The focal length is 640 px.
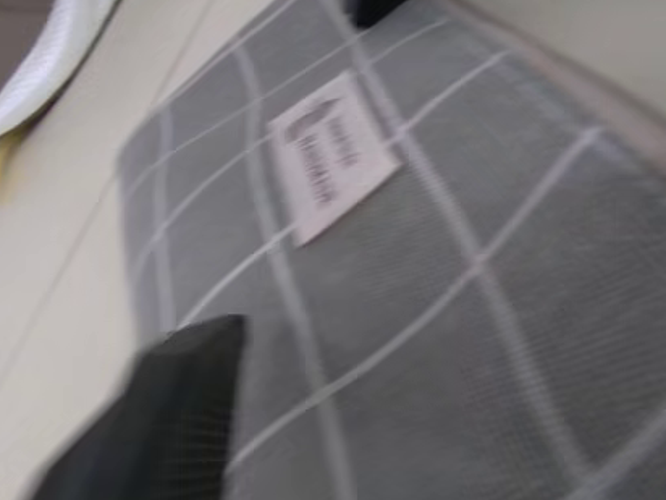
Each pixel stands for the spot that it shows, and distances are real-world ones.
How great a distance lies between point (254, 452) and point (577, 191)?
6.7 centimetres

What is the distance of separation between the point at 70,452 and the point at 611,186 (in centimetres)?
7.6

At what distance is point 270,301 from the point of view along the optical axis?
0.126m

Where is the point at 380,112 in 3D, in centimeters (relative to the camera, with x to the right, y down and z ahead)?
(1.0, -2.9, 13.7)

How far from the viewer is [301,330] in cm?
11.6

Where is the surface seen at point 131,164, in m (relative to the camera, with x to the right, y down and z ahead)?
(-0.068, -0.029, 0.220)

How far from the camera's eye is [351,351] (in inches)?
4.20

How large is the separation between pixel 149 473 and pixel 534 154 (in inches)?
2.90

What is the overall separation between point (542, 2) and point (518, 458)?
0.107 meters

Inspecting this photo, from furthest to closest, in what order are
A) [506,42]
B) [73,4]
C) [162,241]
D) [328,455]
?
[73,4] → [162,241] → [506,42] → [328,455]

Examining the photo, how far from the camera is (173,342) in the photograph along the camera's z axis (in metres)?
0.094

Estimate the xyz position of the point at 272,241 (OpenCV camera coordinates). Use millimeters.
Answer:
(-13, -2, 136)

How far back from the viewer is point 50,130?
389 millimetres

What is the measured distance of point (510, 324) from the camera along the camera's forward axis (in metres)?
0.089

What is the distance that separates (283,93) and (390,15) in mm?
35

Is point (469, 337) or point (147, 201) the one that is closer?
point (469, 337)

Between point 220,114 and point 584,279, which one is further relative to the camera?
point 220,114

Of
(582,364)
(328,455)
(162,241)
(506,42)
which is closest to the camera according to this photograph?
(582,364)

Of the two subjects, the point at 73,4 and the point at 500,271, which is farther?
the point at 73,4

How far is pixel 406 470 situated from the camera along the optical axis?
8.8 cm

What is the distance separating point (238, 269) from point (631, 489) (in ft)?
0.297

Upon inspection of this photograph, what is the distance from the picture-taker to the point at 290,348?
0.380 feet

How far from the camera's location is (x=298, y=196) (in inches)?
5.45
